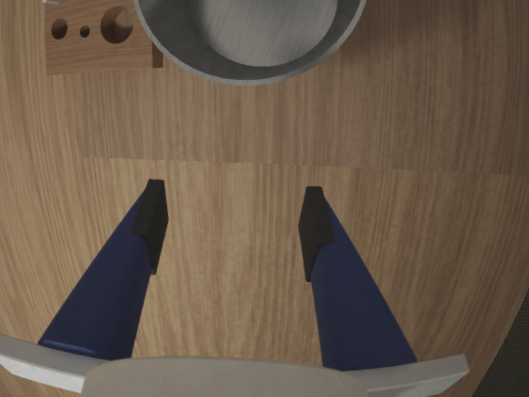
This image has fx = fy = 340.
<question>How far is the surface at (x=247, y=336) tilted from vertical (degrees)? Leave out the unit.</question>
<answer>90</answer>
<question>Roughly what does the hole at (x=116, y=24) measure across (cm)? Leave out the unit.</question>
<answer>2.5</answer>
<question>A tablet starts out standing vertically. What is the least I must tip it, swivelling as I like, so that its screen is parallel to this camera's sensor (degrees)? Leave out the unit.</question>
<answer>67</answer>
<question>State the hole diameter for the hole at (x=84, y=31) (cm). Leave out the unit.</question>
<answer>0.8</answer>
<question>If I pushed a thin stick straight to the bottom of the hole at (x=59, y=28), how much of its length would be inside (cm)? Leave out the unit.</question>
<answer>1.5</answer>
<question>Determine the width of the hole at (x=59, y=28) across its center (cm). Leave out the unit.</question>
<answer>1.5</answer>
